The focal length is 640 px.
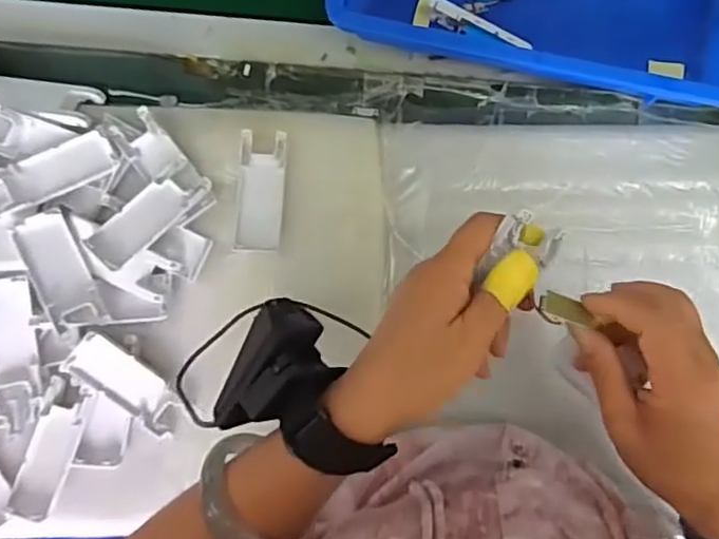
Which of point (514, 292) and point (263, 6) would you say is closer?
point (514, 292)

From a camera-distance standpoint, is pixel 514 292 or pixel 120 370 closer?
pixel 514 292

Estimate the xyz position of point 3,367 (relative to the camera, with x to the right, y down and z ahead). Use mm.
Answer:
(-267, 69, 581)

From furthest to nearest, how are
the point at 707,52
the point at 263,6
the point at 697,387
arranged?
the point at 263,6
the point at 707,52
the point at 697,387

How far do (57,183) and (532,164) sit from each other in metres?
0.403

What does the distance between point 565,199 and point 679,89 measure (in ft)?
0.461

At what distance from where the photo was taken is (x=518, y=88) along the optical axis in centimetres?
56.7

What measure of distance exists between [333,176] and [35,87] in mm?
264

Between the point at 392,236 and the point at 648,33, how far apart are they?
0.309 meters

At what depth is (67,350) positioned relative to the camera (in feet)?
1.947

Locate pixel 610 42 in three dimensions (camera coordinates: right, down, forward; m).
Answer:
(0.237, -0.215, 0.551)

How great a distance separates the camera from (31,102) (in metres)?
0.592

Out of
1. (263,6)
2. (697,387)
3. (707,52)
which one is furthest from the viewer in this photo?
(263,6)

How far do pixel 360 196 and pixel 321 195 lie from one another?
0.035 metres

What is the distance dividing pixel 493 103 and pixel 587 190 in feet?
0.391

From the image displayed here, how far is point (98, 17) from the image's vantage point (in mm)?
608

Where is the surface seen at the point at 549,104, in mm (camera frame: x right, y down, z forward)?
(180, -156, 570)

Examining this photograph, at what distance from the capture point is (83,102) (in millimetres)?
603

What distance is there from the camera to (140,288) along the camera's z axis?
0.577 m

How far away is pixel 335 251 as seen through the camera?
58.9 centimetres

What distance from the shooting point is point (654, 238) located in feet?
1.803

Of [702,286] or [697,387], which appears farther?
[702,286]

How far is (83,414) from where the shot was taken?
0.592 metres
